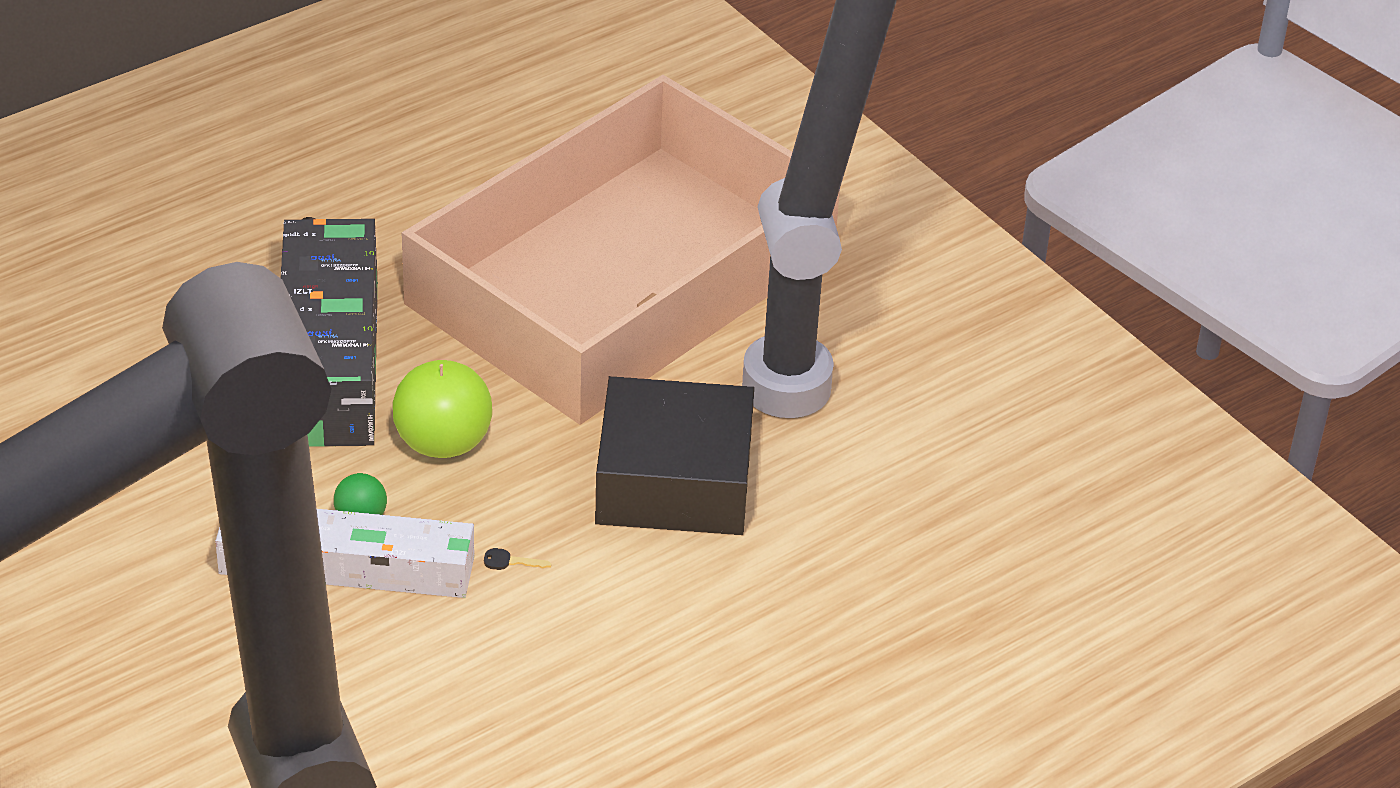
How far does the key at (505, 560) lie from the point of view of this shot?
In this image, the depth of the key at (505, 560) is roughly 222 centimeters.
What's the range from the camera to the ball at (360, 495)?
From where the picture was taken, the ball at (360, 495) is about 222 centimeters away.
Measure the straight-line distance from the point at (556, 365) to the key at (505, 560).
The segment joining the point at (556, 365) and the key at (505, 560) has a length of 18 centimeters.
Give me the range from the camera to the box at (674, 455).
The depth at the box at (674, 455) is 224 centimeters.
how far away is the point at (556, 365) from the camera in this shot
The camera sees the point at (556, 365) at a depth of 232 centimeters.
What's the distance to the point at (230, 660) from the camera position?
The camera's distance to the point at (230, 660) comes out to 215 centimeters.
